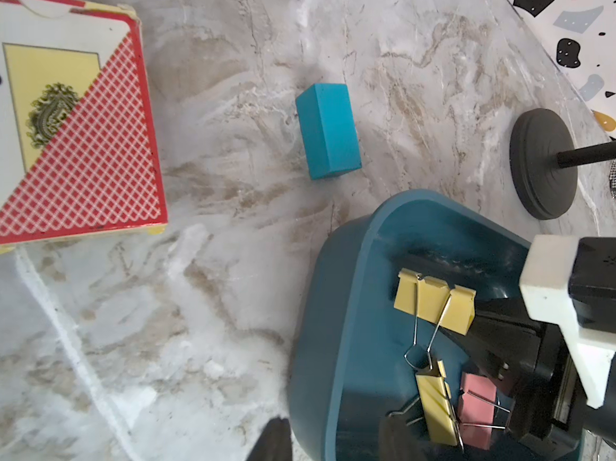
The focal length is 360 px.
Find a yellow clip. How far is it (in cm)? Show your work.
Location: (458, 313)
Opposite edges: (451, 330), (468, 288)
Apparent span = sqrt((468 - 451)^2 + (330 - 288)^2) = 45 px
Real span ≈ 2.8 cm
Distance from the camera = focal length * real span / apparent span = 360 * 2.8 / 45 = 22.4 cm
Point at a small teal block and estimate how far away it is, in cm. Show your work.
Location: (323, 102)
Opposite edges: (301, 134), (354, 124)
Apparent span = sqrt((354 - 301)^2 + (134 - 124)^2) = 54 px
Real span ≈ 3.4 cm
Distance from the camera = focal length * real span / apparent span = 360 * 3.4 / 54 = 22.7 cm
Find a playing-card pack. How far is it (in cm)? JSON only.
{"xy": [44, 57], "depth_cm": 14.5}
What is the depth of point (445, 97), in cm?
31.6
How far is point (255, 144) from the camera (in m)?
0.213
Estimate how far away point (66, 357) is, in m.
0.157
